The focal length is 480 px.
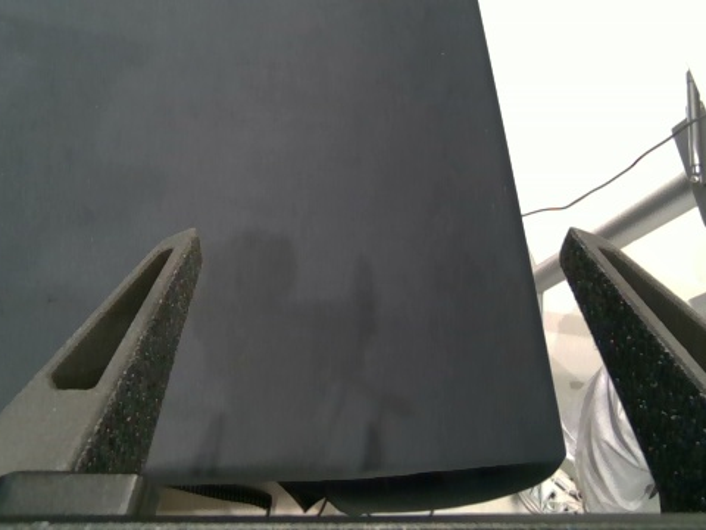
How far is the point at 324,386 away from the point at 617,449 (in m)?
0.65

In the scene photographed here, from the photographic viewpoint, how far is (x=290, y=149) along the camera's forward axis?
15.78 inches

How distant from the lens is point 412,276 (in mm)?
385

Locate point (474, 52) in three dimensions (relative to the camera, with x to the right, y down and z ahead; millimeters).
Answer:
(127, -223, 504)

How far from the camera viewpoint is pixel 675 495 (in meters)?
0.09

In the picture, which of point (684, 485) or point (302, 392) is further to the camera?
point (302, 392)

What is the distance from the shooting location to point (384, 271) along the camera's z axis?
381 mm

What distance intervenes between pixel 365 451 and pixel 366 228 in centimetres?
17.0

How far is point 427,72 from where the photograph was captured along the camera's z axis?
0.47 meters

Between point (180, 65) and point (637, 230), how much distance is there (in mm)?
748

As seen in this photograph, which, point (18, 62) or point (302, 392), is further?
point (18, 62)

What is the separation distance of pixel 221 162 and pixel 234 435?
208mm

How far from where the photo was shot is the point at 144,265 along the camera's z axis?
104mm

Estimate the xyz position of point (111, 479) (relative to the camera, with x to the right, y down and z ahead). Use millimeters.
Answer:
(-31, 27, 60)

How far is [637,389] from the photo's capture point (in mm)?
96

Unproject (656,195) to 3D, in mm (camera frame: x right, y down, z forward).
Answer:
(462, -106, 737)

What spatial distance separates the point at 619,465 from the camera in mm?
763

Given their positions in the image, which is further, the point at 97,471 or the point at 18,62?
the point at 18,62

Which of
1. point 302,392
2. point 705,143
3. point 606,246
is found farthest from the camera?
point 705,143

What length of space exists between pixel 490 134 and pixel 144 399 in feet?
1.44

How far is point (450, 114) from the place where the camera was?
461 millimetres

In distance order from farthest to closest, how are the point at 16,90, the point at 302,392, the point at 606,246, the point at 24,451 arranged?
the point at 16,90
the point at 302,392
the point at 606,246
the point at 24,451

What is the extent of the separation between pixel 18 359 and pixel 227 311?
0.13 m
